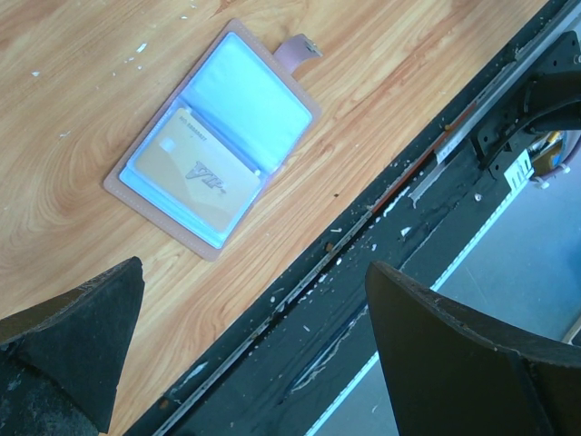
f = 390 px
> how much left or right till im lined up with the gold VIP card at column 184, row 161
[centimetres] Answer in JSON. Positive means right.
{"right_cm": -5.2}
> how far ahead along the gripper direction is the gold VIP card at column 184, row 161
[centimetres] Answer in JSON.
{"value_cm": 13.4}
